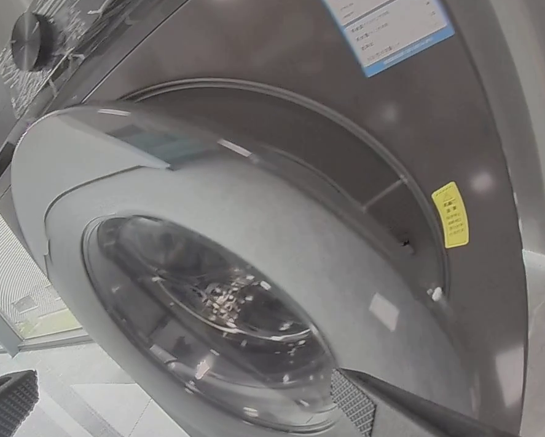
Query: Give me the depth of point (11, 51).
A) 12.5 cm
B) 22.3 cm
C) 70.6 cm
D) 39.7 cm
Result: B
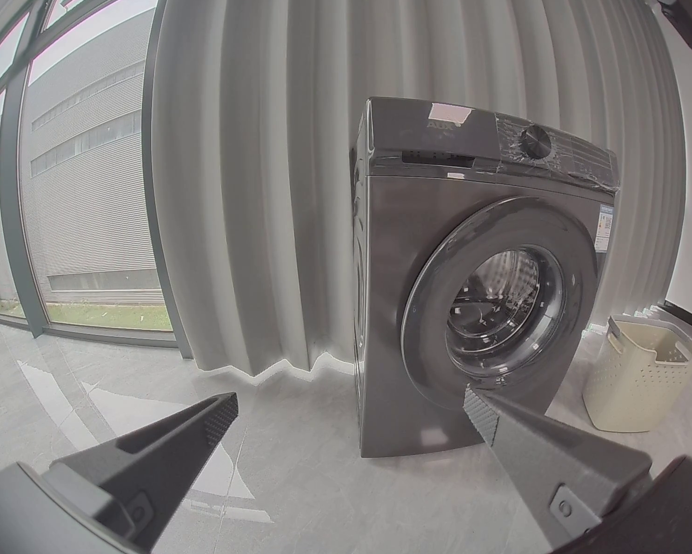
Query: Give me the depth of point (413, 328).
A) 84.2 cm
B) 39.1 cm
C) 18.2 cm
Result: B
